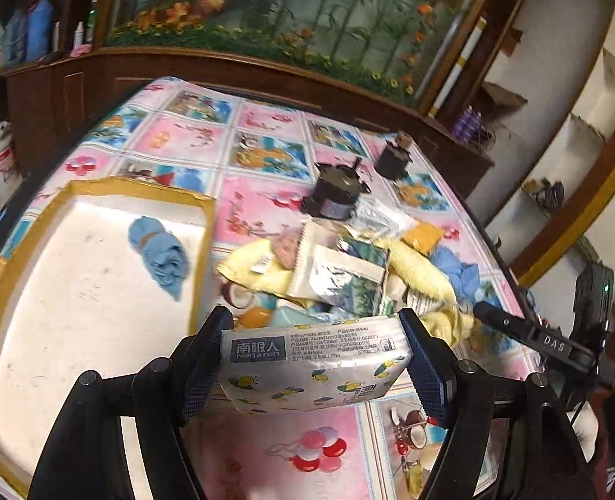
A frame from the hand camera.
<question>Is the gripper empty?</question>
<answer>No, it's holding a package</answer>
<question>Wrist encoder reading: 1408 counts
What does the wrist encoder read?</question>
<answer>1408 counts</answer>
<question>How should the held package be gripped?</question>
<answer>Hold it gently by both ends so the soft wrapping isn't crushed or torn.</answer>
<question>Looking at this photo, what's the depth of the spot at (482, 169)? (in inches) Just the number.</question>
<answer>56.6</answer>
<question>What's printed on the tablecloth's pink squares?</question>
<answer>Red and pink designs</answer>
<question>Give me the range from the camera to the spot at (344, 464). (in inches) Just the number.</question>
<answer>6.5</answer>
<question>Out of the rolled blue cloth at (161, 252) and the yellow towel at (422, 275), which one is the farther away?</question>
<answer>yellow towel</answer>
